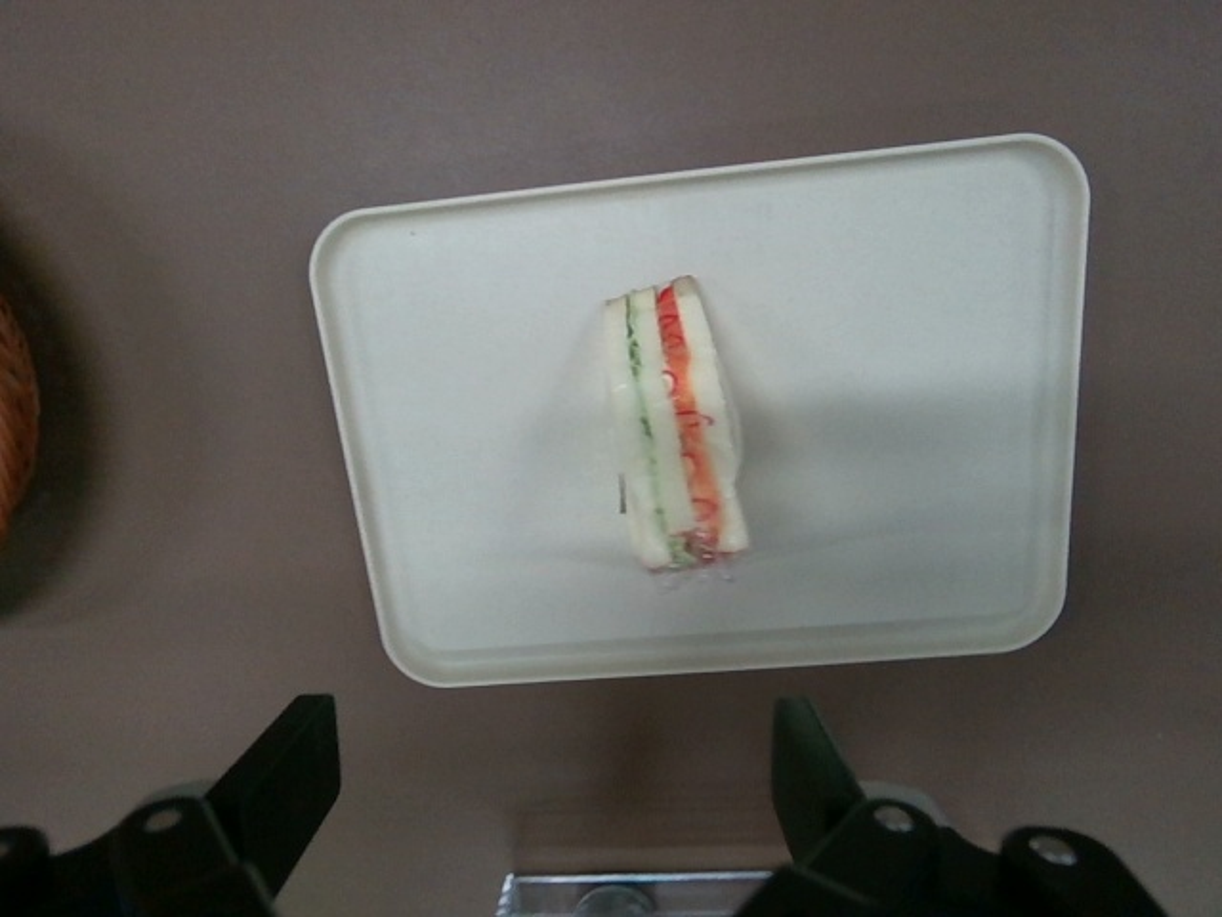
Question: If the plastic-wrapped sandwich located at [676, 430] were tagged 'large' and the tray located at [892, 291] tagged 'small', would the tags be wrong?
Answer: Yes.

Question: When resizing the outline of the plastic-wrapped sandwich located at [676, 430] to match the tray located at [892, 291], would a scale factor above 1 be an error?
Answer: No.

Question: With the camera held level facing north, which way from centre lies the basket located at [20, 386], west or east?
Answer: West.

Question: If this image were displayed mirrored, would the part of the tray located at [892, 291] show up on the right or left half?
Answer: Left.

